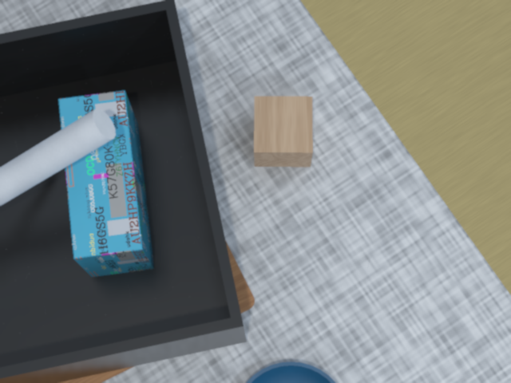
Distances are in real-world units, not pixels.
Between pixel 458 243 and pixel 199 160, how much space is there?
248 mm

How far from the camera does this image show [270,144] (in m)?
0.93

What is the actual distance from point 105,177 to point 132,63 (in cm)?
14.3

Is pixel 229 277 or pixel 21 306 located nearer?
pixel 229 277

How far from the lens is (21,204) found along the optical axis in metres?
0.97

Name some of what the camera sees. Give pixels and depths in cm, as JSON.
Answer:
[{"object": "block", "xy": [283, 131], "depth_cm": 93.3}]

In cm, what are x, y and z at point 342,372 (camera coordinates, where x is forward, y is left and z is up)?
(93.6, -7.2, -14.9)

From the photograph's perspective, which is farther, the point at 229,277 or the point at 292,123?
the point at 292,123

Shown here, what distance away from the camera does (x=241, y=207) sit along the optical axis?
96.8 centimetres

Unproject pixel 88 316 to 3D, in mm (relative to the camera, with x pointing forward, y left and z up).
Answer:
(945, 139, -104)

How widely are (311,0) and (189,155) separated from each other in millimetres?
834

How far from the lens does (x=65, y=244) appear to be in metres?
0.96

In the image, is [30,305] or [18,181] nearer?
[18,181]

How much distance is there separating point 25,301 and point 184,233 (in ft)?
0.47

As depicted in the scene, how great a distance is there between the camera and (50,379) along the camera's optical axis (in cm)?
89.8

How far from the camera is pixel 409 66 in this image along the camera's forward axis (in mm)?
1727

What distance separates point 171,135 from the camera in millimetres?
979

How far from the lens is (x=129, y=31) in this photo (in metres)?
0.91
